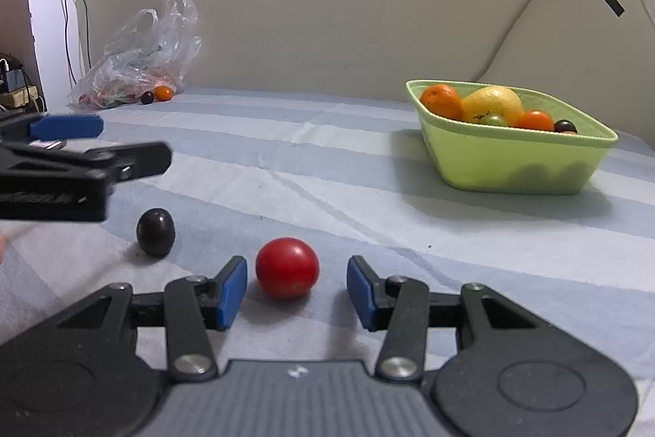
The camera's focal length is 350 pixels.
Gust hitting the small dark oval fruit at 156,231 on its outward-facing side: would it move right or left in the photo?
Right.
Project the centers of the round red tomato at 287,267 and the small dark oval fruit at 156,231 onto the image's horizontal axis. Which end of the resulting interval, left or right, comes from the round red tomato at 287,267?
Right.
